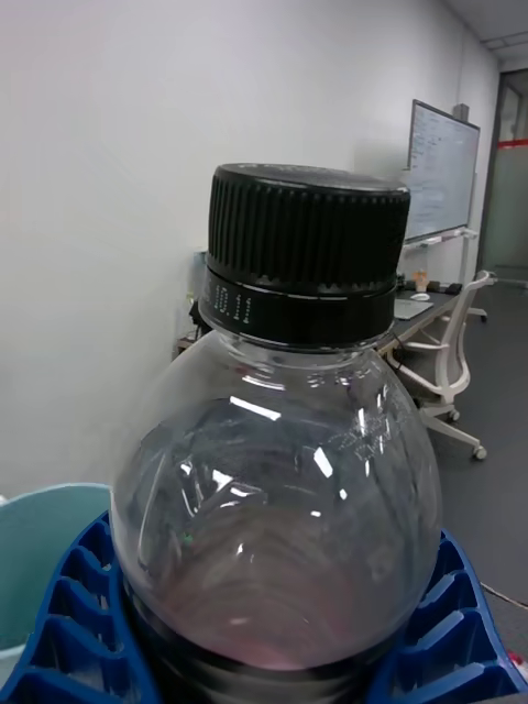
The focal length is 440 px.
From where the picture was taken, the point at (119,85) is about 1.5 metres away.
Measured point to point, the point at (510,462) and the point at (378,96) are 2.5 metres apart.
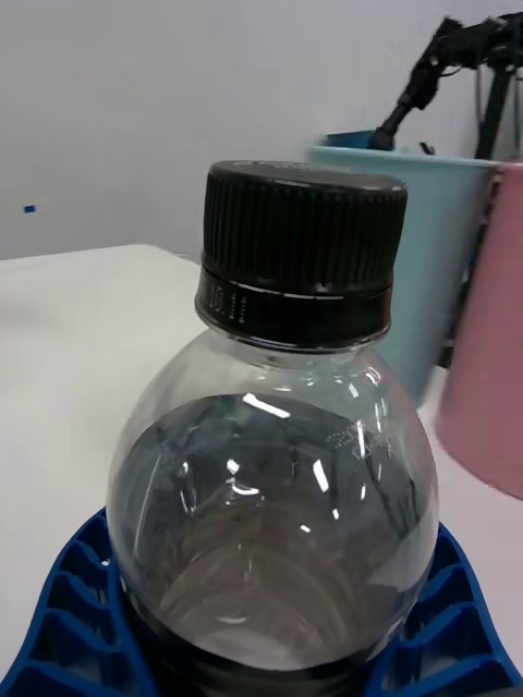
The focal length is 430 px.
From where the picture was taken, the point at (109,420) is about 0.4 metres away.
Measured point to point, the point at (109,420) and the point at (110,220) are 1.2 metres apart.
